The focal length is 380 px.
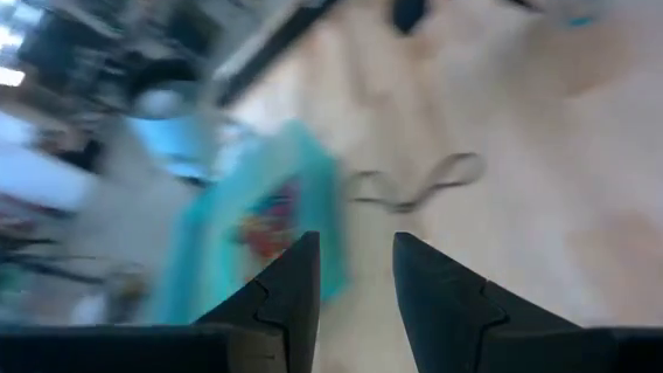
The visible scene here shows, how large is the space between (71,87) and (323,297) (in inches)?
170.55

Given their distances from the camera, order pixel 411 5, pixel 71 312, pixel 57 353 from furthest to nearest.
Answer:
1. pixel 71 312
2. pixel 411 5
3. pixel 57 353

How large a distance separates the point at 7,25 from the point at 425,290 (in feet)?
14.731

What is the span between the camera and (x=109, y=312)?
2820 mm

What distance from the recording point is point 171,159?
1.668 ft

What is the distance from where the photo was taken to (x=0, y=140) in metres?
3.859

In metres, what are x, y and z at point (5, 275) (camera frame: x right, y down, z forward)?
(-2.551, 0.693, 2.873)

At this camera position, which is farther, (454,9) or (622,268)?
(454,9)

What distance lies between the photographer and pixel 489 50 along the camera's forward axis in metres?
0.344

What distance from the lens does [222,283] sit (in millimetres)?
483

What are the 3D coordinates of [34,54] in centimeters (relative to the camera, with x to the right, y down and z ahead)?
(-276.1, -122.6, 339.8)

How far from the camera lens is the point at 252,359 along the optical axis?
0.038m

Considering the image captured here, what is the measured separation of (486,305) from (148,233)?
3.533 meters

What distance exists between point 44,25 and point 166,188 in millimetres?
1805

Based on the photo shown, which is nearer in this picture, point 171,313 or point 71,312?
point 171,313

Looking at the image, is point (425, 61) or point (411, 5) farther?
point (425, 61)

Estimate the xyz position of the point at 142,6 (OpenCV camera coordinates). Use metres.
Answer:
(-1.714, -1.634, 3.349)

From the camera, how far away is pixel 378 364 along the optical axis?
0.282 m

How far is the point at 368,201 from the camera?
0.365m

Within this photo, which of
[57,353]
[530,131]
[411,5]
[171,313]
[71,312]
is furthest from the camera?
[71,312]

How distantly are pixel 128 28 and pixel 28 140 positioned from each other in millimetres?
1780

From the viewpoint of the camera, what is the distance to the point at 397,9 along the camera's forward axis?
0.316 m

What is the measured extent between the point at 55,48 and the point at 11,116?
3.292 ft
